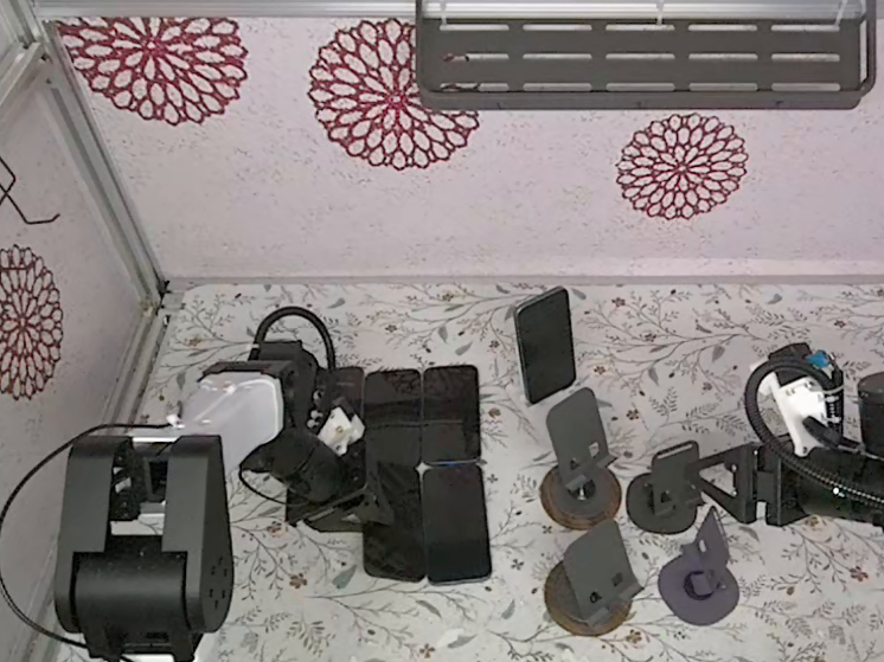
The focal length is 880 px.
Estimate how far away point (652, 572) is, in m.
0.962
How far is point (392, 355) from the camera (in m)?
1.166
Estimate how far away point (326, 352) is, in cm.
98.2
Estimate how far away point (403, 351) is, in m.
1.167
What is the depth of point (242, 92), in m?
1.051
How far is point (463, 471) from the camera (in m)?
1.033
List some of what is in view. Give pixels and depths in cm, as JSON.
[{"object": "blue case phone", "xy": [449, 407], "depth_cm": 110.1}, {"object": "rear black phone", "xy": [544, 328], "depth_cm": 100.5}, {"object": "wooden round stand", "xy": [591, 589], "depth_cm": 87.5}, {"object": "grey stand", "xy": [666, 500], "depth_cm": 96.3}]
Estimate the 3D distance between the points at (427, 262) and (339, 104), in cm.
27.0
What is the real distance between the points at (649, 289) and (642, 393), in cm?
19.3
